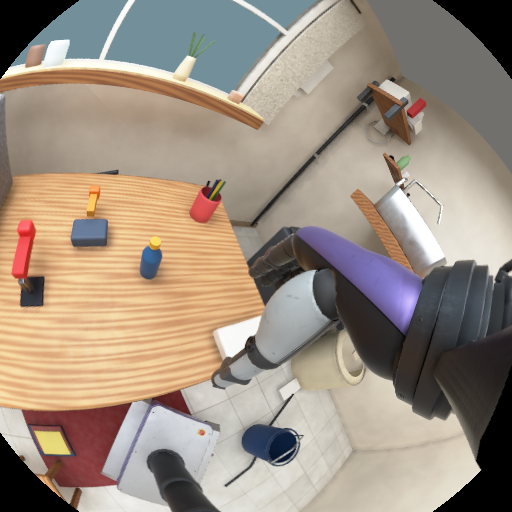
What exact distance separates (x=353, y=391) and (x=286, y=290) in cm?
211.9

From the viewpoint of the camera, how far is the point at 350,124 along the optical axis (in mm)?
1357

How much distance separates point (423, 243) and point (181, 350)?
1080 mm

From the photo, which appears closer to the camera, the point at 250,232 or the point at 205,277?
the point at 205,277

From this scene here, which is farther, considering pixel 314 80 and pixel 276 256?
pixel 314 80

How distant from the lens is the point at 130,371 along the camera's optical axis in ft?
1.223

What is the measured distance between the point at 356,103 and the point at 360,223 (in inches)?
45.19

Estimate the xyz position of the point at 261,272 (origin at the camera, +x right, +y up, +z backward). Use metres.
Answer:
(0.009, -0.028, -0.321)

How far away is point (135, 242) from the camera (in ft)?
1.961

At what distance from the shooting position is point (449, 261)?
33.93 inches

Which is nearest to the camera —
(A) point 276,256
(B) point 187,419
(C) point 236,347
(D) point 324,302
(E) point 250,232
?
(D) point 324,302

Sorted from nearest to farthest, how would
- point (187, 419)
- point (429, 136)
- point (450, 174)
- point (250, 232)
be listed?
point (187, 419)
point (450, 174)
point (429, 136)
point (250, 232)

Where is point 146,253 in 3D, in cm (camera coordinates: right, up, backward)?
(-31.5, 0.7, -47.6)

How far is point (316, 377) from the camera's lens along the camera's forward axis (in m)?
1.320

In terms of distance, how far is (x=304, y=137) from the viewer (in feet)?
4.594

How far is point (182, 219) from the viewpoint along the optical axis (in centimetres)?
79.3

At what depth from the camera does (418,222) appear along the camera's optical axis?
63.8cm

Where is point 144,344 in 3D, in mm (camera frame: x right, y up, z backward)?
(-331, -262, -444)

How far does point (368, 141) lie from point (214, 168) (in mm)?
1414

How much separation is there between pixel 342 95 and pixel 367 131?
42.5 centimetres

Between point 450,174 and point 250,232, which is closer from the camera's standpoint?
point 450,174

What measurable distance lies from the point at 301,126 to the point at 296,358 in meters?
2.083

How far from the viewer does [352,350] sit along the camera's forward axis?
1.474 m
